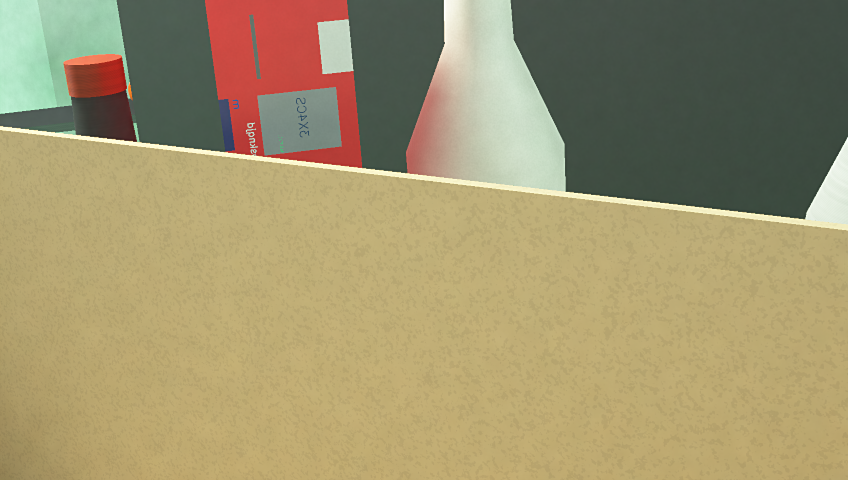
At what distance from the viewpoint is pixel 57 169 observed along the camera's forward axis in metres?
0.463

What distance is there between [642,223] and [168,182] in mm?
198

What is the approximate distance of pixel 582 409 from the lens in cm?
35.3

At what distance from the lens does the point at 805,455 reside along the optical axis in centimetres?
31.5

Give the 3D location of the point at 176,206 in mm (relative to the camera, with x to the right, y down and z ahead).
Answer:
(-98, -13, 429)

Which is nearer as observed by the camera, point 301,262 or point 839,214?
point 839,214

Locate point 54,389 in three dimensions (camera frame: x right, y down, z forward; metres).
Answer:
(-0.176, 0.071, 0.519)

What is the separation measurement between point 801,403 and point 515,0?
22.51 inches

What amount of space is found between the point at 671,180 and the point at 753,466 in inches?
19.66

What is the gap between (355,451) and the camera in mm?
418

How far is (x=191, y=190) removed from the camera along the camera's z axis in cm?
42.2

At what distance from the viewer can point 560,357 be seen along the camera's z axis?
35.1 cm

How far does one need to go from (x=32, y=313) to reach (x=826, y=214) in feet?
1.152

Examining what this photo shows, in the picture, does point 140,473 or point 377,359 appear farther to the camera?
point 140,473

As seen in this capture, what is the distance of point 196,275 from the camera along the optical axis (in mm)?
436

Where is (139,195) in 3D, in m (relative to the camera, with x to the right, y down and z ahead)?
(-0.115, -0.018, 0.440)

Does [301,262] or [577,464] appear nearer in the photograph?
[577,464]

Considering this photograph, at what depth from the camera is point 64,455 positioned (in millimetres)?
533

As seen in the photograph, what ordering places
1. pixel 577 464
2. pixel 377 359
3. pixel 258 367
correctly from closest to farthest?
pixel 577 464 < pixel 377 359 < pixel 258 367

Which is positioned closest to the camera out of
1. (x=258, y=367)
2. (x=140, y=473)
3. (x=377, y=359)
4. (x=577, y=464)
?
(x=577, y=464)

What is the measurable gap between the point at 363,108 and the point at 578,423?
631mm

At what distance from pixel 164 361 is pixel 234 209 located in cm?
9.2

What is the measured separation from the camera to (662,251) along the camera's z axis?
1.046ft
